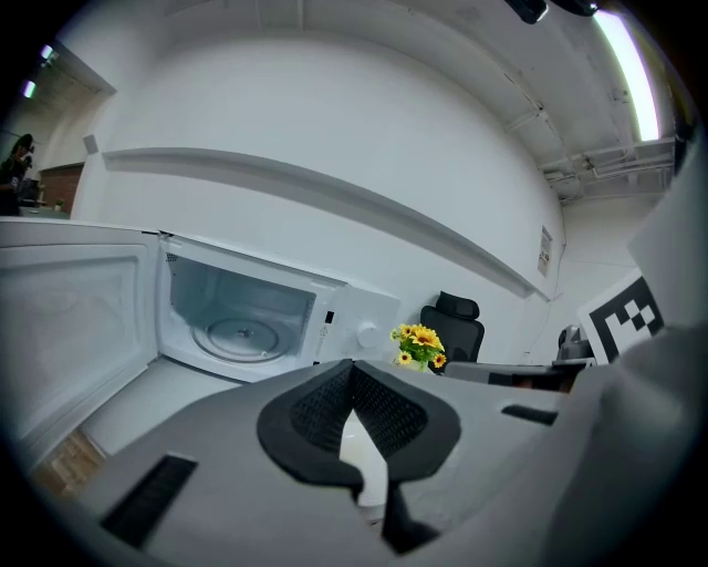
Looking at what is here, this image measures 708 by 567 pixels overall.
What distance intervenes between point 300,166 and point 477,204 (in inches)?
50.26

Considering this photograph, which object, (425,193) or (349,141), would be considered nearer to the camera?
(349,141)

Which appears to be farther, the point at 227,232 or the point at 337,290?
the point at 227,232

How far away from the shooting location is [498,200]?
1.104 meters

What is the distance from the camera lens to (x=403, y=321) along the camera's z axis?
120.0cm

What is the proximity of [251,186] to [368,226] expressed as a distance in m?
0.799

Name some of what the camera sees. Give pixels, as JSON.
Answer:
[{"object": "glass turntable", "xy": [235, 333]}]

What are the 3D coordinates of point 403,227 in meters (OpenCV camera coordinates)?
(0.346, -0.375, 1.107)

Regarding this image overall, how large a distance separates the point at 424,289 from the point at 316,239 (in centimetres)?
84.7

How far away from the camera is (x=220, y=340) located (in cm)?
30.5

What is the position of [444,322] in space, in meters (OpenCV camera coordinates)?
(0.651, 0.298, 1.096)

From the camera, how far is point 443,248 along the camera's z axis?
3.918 feet

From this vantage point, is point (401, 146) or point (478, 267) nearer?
point (401, 146)

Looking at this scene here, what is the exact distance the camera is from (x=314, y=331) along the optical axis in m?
0.285

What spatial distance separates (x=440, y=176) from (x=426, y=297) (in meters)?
0.879

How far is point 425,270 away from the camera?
3.886 ft

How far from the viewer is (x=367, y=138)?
2.717ft

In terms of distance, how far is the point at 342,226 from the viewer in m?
1.024
